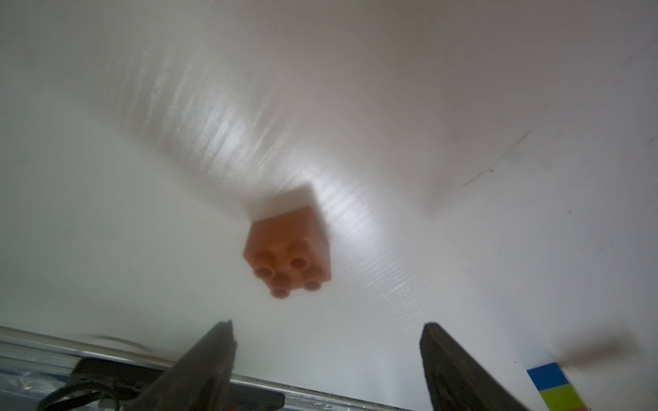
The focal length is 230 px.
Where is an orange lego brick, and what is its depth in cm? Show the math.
Pixel: (286, 249)
Edges: (275, 216), (297, 288)
Apparent span = √((297 - 275)² + (288 - 216)²) = 75 px
Real span ≈ 3.4 cm
Distance = focal length · real span / apparent span = 230 · 3.4 / 75 = 10.4 cm
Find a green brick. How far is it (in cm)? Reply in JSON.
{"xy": [560, 398], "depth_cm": 25.0}
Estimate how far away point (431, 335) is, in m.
0.086
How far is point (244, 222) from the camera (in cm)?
11.2
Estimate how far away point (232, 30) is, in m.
0.067
